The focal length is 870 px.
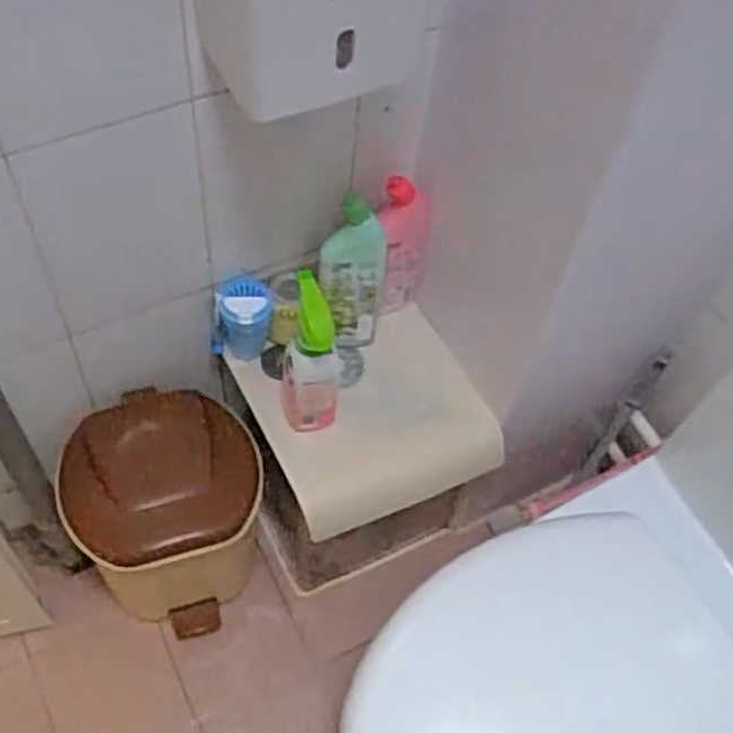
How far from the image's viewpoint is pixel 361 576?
1.370 meters

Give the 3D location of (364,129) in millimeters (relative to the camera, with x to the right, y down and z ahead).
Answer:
(-6, -271, 1040)

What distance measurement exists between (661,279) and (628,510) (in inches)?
12.67

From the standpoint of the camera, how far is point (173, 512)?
43.94 inches

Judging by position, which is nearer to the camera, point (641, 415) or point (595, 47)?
point (595, 47)

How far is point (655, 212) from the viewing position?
1.145m

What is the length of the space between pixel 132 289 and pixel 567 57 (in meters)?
0.585

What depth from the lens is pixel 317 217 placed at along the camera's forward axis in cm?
111.0

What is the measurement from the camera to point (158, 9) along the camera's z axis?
2.745ft

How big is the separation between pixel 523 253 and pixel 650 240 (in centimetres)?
15.9

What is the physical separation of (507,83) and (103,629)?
3.127 ft

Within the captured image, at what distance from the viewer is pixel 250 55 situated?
87.8 cm

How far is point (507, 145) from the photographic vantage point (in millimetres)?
1073

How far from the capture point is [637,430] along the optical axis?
133.5 centimetres

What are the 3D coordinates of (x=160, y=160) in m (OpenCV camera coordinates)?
(-0.239, -0.232, 1.002)

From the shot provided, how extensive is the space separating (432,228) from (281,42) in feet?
1.284

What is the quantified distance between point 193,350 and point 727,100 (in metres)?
0.713

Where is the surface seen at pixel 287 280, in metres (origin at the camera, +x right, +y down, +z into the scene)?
(-0.111, -0.112, 1.186)

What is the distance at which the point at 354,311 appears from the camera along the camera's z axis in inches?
47.80
